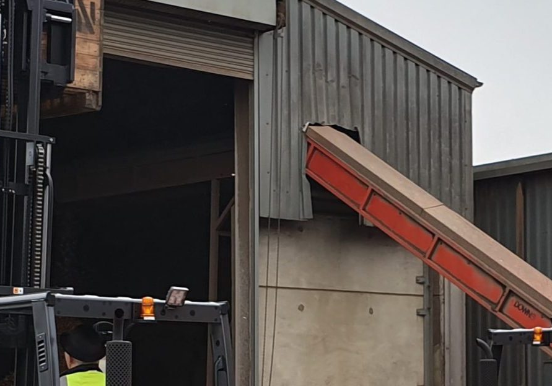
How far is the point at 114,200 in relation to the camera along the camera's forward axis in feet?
71.4

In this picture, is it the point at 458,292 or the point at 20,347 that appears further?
the point at 458,292

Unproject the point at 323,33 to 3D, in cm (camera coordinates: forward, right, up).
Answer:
(1799, 59, 200)

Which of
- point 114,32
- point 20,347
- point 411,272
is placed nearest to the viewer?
point 20,347

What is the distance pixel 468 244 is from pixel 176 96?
6277mm

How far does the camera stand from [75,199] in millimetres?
22019

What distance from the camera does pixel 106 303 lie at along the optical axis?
7002 millimetres

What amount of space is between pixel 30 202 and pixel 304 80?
9385 millimetres

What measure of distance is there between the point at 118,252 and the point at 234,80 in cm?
544

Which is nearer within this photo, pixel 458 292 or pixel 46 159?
pixel 46 159

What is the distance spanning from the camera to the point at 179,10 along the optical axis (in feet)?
53.5

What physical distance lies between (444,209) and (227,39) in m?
3.30

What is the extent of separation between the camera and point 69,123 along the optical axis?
21204mm

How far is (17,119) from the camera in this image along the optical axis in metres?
9.18

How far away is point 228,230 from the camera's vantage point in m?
19.1

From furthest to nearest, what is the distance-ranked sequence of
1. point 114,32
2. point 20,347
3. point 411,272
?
point 411,272 > point 114,32 > point 20,347

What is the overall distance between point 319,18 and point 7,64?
9.23 m

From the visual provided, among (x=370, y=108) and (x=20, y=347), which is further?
(x=370, y=108)

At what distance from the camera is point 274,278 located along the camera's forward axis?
17.2m

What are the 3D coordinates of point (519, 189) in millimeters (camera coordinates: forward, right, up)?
(19775, 3405, 45)

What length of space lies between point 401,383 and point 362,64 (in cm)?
417

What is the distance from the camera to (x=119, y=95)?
2022 cm

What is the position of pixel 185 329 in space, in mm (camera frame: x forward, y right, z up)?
(20567, -1316, -1982)
